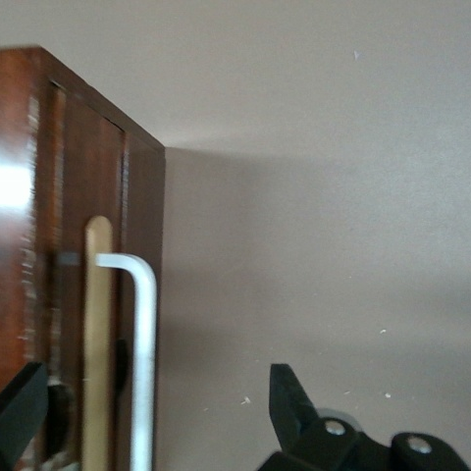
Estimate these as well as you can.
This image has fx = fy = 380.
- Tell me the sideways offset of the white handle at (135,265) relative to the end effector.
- 0.014 meters left, more or less.
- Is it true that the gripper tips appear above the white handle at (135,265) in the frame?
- No.
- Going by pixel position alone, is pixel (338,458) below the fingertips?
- Yes.
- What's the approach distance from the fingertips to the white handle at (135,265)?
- 0.045 meters in the pointing direction.
